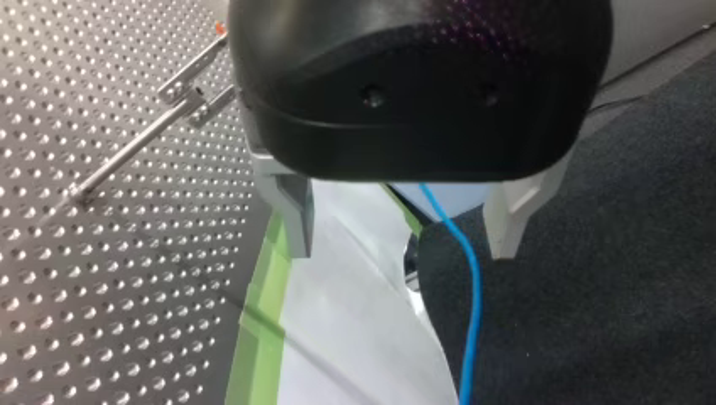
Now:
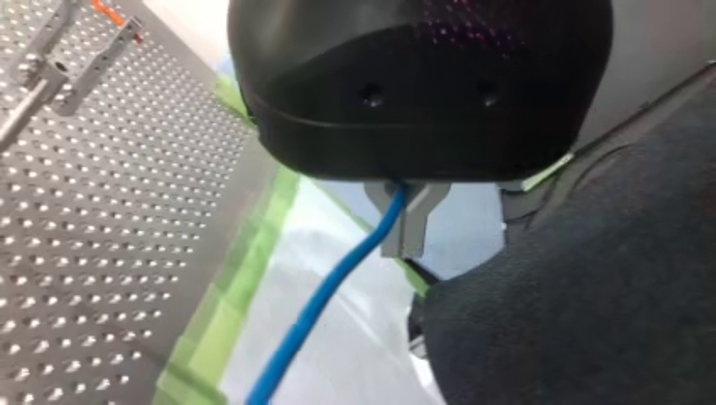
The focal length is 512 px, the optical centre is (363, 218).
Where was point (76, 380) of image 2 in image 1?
[187, 322]
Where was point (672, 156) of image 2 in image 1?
[654, 130]
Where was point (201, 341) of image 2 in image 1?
[263, 286]
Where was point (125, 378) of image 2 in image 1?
[218, 319]
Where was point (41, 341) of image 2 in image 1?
[161, 293]
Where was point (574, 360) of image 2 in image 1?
[548, 301]
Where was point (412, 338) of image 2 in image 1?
[408, 273]
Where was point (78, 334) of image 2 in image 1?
[183, 286]
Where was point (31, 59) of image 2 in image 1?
[178, 86]
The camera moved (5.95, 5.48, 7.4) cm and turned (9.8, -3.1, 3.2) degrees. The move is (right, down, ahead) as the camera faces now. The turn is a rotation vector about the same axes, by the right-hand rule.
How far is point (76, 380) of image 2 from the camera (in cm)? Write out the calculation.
Same point in image 1: (187, 322)
Lens distortion: small
With the camera's turn undone = (187, 322) rotated by (-9.8, 3.1, -3.2) degrees = (218, 424)
Disparity in x = 218 − 76 = 142 px
Pixels from centre = 218 − 363 = -145 px
Depth = (focal length × move right − pixels from centre × move ahead) ÷ disparity = (512 × 5.95 − (-145) × 7.4) ÷ 142 = (3046.4 − (-1073)) ÷ 142 = 4119.4 ÷ 142 = 29.0 cm
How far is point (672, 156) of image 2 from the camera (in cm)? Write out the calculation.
Same point in image 1: (654, 130)
Lens distortion: small
With the camera's turn undone = (654, 130) rotated by (-9.8, 3.1, -3.2) degrees = (683, 200)
Disparity in y = 200 − 156 = 44 px
Pixels from centre = 200 − 218 = -18 px
Depth = (focal length × move down − pixels from centre × move ahead) ÷ disparity = (512 × 5.48 − (-18) × 7.4) ÷ 44 = (2805.76 − (-133.2)) ÷ 44 = 2938.96 ÷ 44 = 66.8 cm
